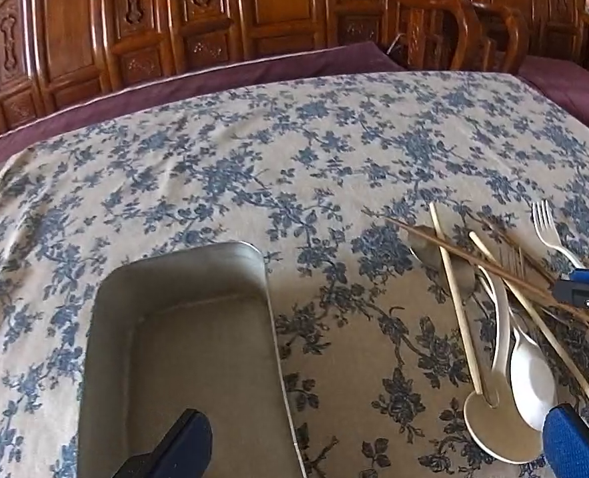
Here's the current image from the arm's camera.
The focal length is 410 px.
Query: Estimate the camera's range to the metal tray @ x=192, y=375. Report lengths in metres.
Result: 0.265 metres
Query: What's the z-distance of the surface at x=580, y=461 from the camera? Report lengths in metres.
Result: 0.071 metres
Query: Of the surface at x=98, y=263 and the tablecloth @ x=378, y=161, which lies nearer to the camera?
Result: the surface at x=98, y=263
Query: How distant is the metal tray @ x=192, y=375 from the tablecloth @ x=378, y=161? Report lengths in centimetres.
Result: 30.6 centimetres
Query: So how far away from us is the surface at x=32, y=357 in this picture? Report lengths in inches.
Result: 11.5 inches
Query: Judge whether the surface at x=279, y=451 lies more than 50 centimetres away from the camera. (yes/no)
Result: no
